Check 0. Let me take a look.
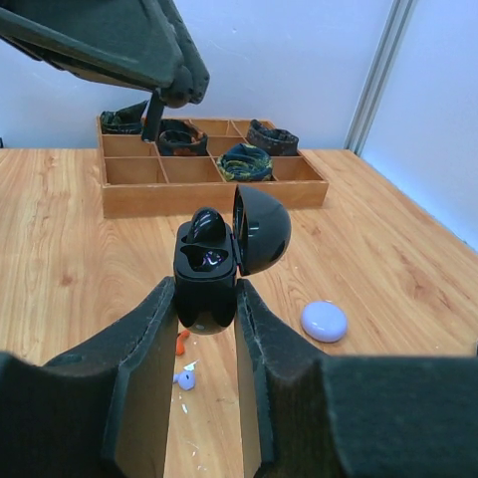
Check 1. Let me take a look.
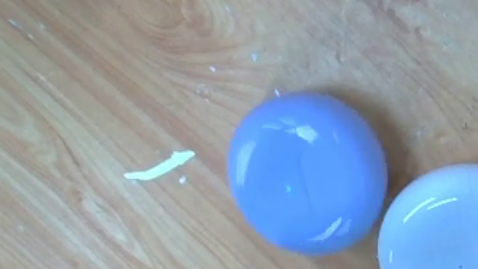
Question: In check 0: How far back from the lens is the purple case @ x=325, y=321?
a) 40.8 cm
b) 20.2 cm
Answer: a

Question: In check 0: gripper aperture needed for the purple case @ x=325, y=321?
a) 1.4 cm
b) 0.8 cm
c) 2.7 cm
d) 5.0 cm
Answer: d

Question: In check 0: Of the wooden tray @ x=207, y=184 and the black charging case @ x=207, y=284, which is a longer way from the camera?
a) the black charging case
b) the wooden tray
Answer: b

